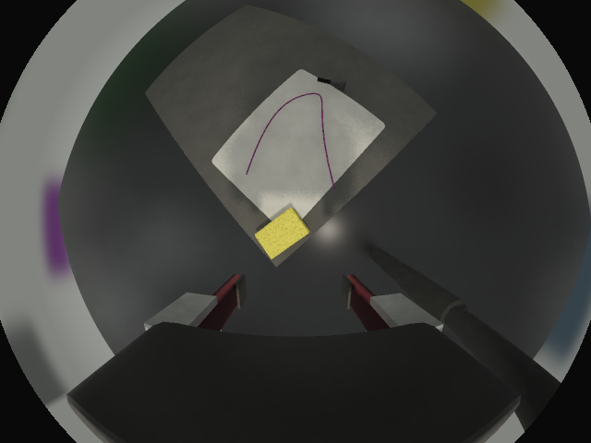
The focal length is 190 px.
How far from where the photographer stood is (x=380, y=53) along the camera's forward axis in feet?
3.604

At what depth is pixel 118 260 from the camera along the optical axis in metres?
1.585

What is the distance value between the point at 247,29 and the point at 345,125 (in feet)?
1.682

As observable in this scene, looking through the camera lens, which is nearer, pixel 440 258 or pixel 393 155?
pixel 393 155

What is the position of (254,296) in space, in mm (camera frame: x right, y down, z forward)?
(-299, 547, 1315)

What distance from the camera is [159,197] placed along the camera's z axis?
4.698ft

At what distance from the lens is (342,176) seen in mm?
385

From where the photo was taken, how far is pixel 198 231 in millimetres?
1370

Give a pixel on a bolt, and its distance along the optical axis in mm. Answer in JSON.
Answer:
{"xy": [333, 83], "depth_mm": 360}

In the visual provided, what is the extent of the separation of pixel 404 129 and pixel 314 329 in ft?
4.403

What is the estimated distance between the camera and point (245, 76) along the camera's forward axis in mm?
411

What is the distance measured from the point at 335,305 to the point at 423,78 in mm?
1947

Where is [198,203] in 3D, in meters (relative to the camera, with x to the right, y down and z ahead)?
(-0.752, -0.139, 1.363)

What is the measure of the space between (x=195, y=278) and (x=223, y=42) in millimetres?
1551

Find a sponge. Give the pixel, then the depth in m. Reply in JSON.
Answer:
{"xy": [282, 233], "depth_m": 0.367}

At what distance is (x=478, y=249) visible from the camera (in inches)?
40.90

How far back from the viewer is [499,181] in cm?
97.7

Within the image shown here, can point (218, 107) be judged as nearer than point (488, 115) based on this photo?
Yes

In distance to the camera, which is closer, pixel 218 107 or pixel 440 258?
pixel 218 107
